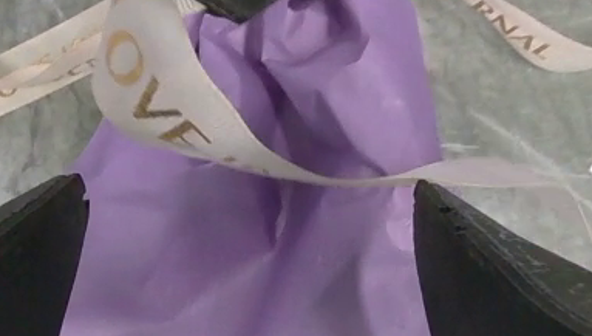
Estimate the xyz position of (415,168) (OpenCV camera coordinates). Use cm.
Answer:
(3.3, 0.0, 18.6)

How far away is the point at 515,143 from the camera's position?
26.9 cm

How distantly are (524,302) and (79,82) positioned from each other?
227mm

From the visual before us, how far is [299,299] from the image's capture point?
194 millimetres

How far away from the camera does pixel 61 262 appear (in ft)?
0.450

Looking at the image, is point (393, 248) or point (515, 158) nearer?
point (393, 248)

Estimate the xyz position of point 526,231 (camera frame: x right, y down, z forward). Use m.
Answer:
(0.089, 0.024, 0.264)

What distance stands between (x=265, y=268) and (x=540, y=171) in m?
0.122

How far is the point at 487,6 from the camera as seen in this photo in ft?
0.804

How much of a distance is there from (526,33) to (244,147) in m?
0.168

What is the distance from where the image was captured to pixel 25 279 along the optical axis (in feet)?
0.385

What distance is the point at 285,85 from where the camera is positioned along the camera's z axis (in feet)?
0.657

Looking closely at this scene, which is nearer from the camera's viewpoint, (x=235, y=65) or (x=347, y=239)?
(x=347, y=239)

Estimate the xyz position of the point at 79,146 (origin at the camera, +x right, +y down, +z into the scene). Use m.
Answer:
(-0.088, -0.009, 0.270)

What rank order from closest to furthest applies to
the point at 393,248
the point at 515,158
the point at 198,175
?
1. the point at 393,248
2. the point at 198,175
3. the point at 515,158

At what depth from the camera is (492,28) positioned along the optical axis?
0.275 metres

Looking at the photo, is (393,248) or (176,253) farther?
(176,253)

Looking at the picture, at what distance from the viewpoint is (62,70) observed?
26.9cm

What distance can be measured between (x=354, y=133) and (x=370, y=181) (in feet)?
0.046

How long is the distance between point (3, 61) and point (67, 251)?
16.4cm

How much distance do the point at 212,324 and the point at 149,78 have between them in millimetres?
125

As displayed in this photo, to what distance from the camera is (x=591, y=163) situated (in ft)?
0.878

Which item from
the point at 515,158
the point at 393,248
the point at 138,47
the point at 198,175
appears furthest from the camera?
the point at 515,158
